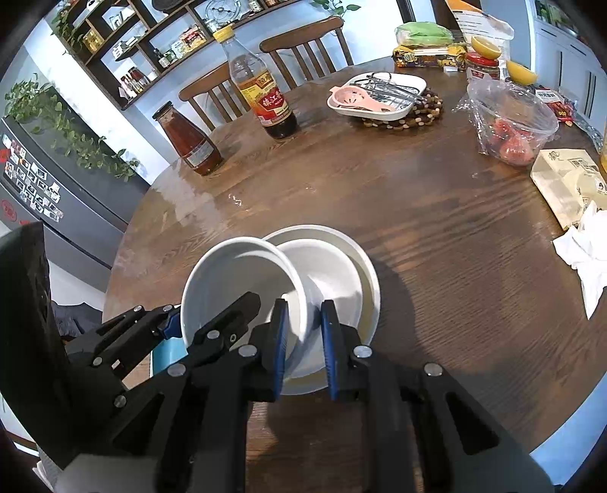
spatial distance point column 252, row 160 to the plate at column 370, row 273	34.2 centimetres
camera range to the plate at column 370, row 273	15.6 centimetres
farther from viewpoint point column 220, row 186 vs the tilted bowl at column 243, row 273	Point column 220, row 186
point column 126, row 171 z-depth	105.9 centimetres
